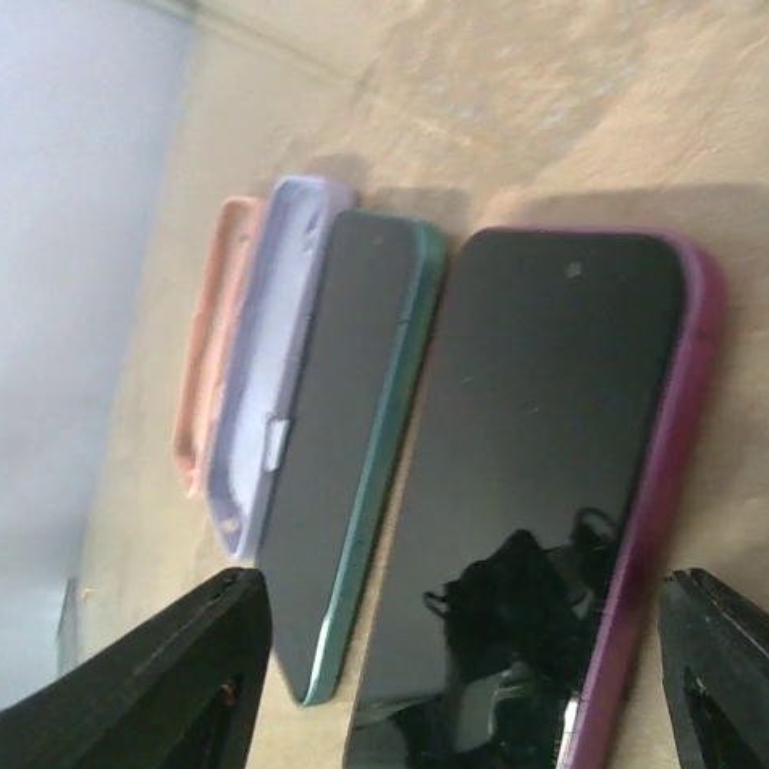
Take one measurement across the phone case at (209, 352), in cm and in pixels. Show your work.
Physical size ≈ 15.5 cm
Edges: (182, 476), (243, 197)
Size in pixels = √((243 - 182)² + (476 - 197)²) = 286 px
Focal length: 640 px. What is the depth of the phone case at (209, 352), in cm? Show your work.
Depth = focal length · physical size / size in pixels = 640 · 15.5 / 286 = 34.7 cm
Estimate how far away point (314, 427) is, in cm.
20.5
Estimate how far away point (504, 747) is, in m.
0.11
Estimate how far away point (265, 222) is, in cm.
28.1
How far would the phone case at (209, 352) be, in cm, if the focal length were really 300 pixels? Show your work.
Depth = focal length · physical size / size in pixels = 300 · 15.5 / 286 = 16.3 cm
